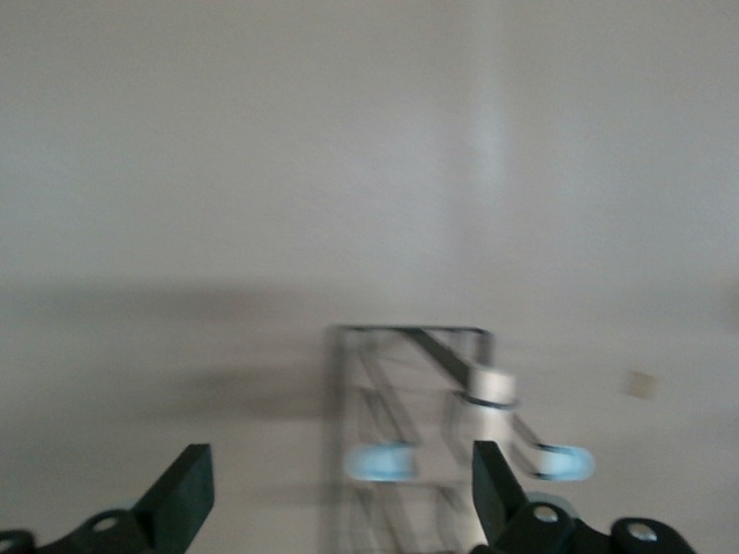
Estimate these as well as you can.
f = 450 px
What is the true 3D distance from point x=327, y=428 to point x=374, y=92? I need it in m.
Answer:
About 0.281 metres, straight-line.
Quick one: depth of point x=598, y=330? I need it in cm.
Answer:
The camera is 40.2 centimetres from point x=598, y=330.
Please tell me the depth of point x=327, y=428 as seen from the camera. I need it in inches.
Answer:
Close to 15.0 inches.
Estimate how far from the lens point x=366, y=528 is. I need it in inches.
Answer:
The depth is 15.5 inches.
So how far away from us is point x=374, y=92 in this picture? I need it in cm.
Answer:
Close to 36.0 centimetres.
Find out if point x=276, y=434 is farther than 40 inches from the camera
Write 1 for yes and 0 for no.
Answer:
0
